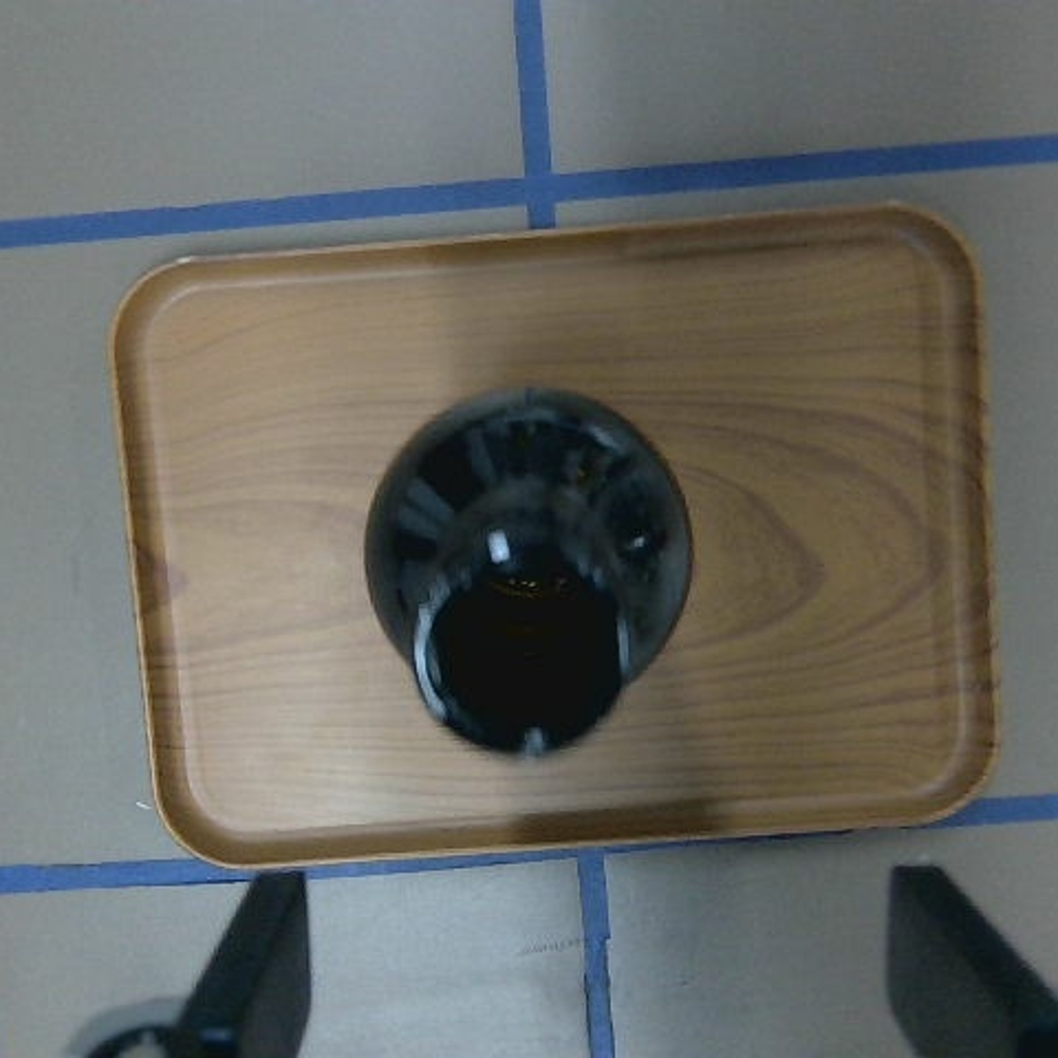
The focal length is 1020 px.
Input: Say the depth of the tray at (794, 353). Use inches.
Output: 14.6 in.
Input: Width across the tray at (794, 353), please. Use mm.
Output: The tray at (794, 353): about 315 mm.
